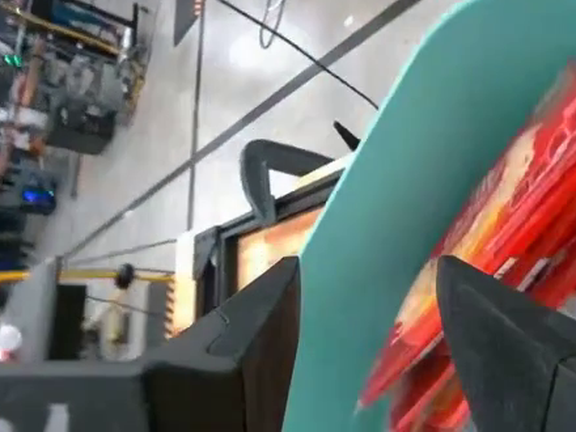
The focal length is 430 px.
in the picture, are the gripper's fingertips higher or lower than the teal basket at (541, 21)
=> Lower.
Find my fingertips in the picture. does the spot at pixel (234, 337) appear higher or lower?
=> Lower.
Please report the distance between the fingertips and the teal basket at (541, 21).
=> Approx. 13.3cm.
